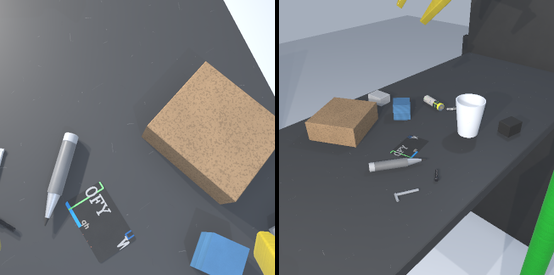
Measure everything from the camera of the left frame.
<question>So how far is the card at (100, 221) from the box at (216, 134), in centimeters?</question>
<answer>~18.2 cm</answer>
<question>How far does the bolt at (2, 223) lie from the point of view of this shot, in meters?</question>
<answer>~0.376 m</answer>
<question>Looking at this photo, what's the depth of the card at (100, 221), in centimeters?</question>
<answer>~39.7 cm</answer>
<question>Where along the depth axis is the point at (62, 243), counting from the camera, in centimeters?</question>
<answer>~38.6 cm</answer>
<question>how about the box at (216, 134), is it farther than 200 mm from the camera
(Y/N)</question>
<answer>Y</answer>
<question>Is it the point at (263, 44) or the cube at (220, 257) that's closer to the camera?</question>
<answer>the cube at (220, 257)</answer>
